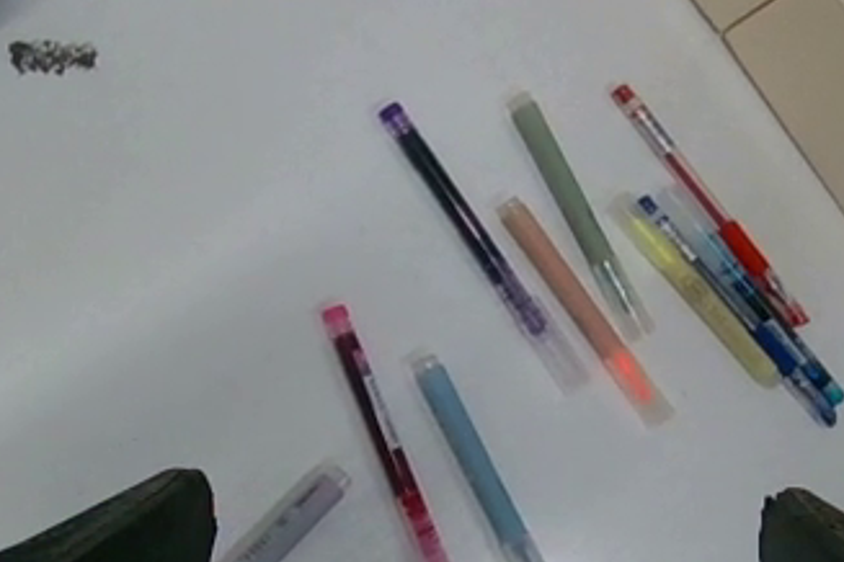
Q: whats the distance gripper tips -> the light blue pen at (517, 547)
(Unit: centimeters)
A: 26.3 centimeters
Q: In this wrist-cam shot, is the red pen at (731, 230) right of the fingers?
A: yes
Q: how far ahead of the gripper tips is the red pen at (731, 230) along its axis
(Unit: centimeters)
A: 28.7 centimeters
